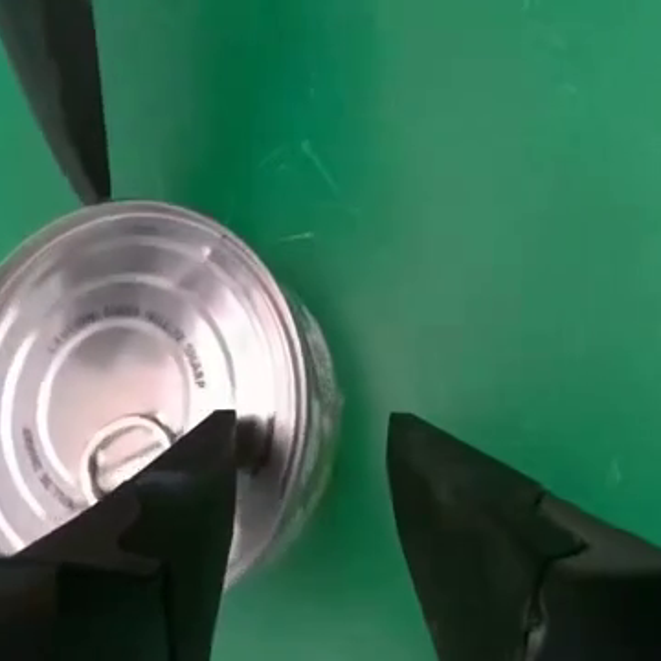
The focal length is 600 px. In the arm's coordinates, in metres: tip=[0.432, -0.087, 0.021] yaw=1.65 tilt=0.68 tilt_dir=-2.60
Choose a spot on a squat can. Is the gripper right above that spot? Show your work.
Squat can: at (129, 397)
Where the gripper would land: (317, 439)
Offset right in the picture ≈ -0.036 m
Offset up in the picture ≈ 0.009 m
Picture right, in the arm's axes = (cos(yaw), sin(yaw)) = (cos(1.65), sin(1.65)) = (-0.079, 0.997)
Picture up, in the arm's axes = (-sin(yaw), cos(yaw)) = (-0.997, -0.079)
Move = offset right · picture right + offset up · picture up = -0.036 · (-0.079, 0.997) + 0.009 · (-0.997, -0.079) = (-0.006, -0.037) m
New position = tip + move = (0.432, -0.087) + (-0.006, -0.037) = (0.426, -0.124) m
Distance to move = √((-0.006)² + (-0.037)²) = 0.037 m
Lined up (within 0.02 m)? 0.037 ≥ 0.02, so no
